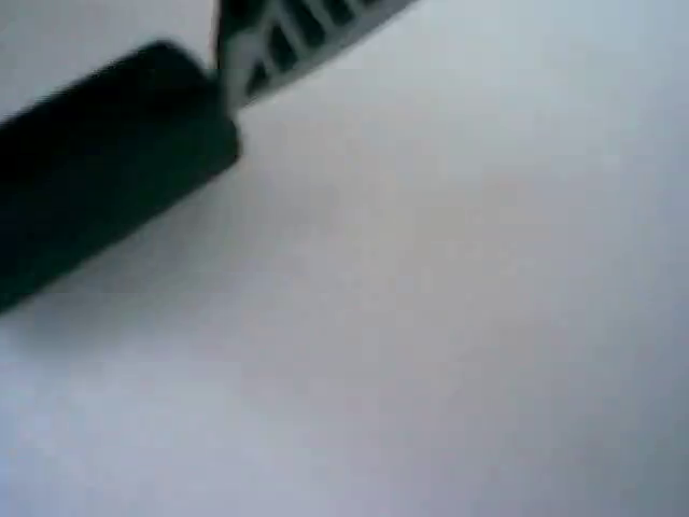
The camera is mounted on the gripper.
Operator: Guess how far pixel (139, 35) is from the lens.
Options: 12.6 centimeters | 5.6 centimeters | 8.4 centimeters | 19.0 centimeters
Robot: 12.6 centimeters
